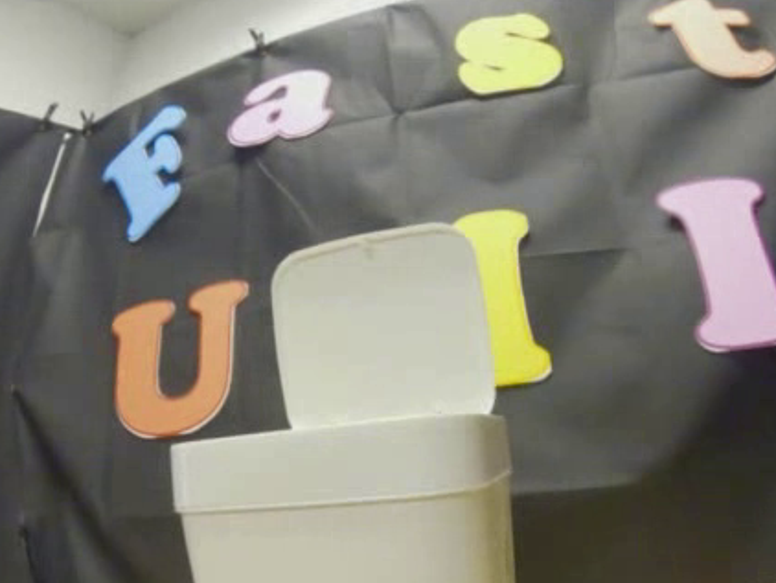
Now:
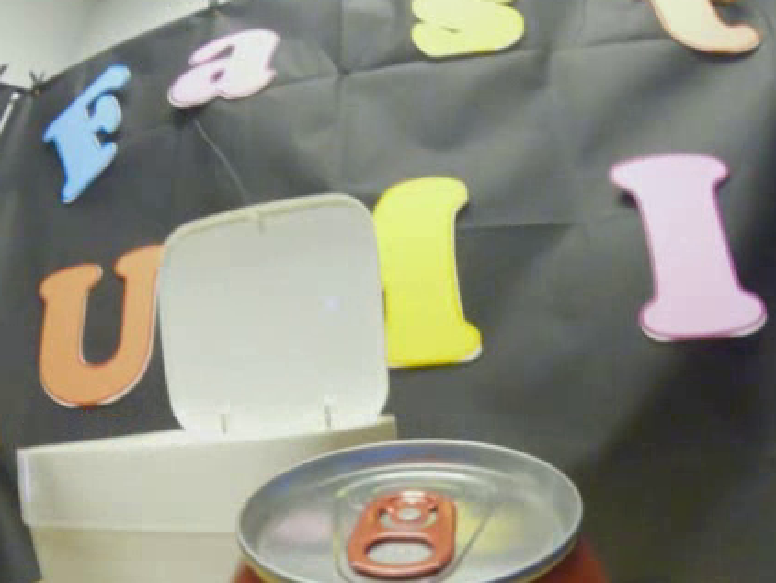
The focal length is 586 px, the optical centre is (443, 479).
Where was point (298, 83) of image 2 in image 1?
[355, 122]
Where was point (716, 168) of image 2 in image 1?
[752, 189]
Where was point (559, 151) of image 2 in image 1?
[607, 180]
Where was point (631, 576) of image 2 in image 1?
[702, 572]
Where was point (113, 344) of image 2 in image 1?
[191, 377]
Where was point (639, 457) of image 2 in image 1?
[704, 462]
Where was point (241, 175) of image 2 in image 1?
[309, 212]
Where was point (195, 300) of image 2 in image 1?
[313, 324]
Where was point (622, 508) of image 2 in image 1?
[691, 510]
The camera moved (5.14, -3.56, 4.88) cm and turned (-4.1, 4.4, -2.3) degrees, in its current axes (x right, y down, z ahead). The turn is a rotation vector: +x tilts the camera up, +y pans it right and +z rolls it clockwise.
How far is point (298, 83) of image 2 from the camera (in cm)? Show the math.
Match in image 1: (355, 122)
Lens distortion: too large to triangulate
Depth ≈ 77.2 cm
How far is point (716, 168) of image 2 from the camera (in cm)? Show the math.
Match in image 1: (752, 189)
Lens distortion: too large to triangulate
Depth ≈ 61.5 cm
